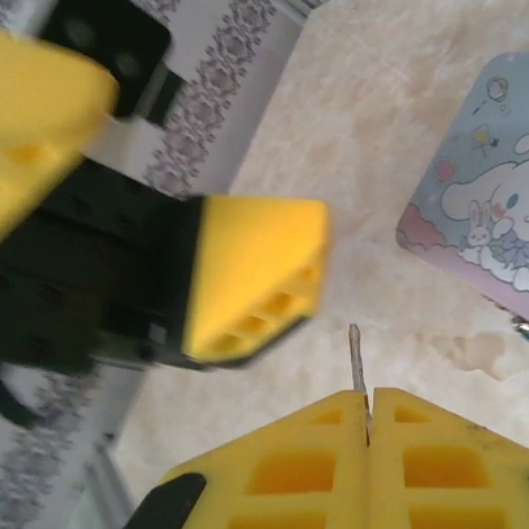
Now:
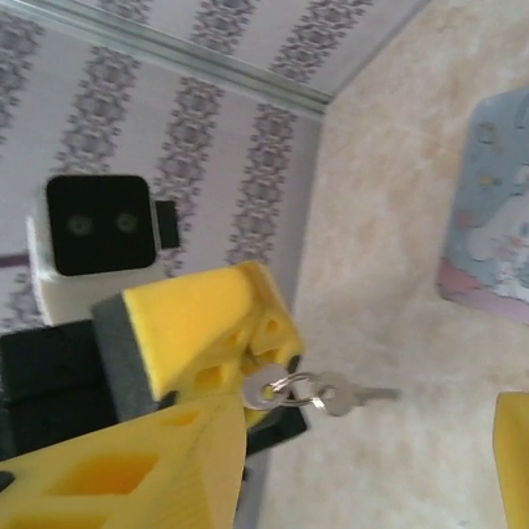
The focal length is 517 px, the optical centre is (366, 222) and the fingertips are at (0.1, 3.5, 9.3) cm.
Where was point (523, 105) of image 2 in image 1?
out of view
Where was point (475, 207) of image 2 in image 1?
[463, 163]
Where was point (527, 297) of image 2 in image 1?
[495, 270]
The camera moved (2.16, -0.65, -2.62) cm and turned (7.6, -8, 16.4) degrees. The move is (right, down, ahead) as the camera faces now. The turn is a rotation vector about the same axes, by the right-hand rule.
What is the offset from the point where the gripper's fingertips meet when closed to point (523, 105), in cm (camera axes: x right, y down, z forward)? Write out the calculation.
In image 1: out of view, so can't triangulate
Depth by eye ≈ 28.9 cm
Right of the camera = (x − centre x) × depth / focal length = (523 − 366) × 28.9 / 517 = 8.8 cm
Down from the camera = (y − centre y) × depth / focal length = (105 − 222) × 28.9 / 517 = -6.5 cm
From the fingertips = (right, down, depth) − fingertips = (8.8, -6.5, 28.9) − (0.1, 3.5, 9.3) = (8.7, -10.0, 19.6) cm
Between the fingers? no
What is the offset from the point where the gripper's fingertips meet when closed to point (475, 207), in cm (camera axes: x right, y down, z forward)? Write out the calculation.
In image 1: (463, 163)
Lens distortion: small
Corrected for the turn = (463, 163) rotated by (-7.6, 8, -16.4) degrees = (526, 194)
Shift in x = 526 − 475 = 51 px
Pixels from centre = 526 − 366 = 160 px
Depth = (focal length × move right − pixels from centre × move ahead) / shift = (517 × 2.16 − 160 × (-2.62)) / 51 = (1116.72 − (-419.2)) / 51 = 1535.92 / 51 = 30.1 cm
Right of the camera = (x − centre x) × depth / focal length = (475 − 366) × 30.1 / 517 = 6.3 cm
Down from the camera = (y − centre y) × depth / focal length = (207 − 222) × 30.1 / 517 = -0.9 cm
From the fingertips = (right, down, depth) − fingertips = (6.3, -0.9, 30.1) − (0.1, 3.5, 9.3) = (6.2, -4.4, 20.8) cm
Between the fingers? no
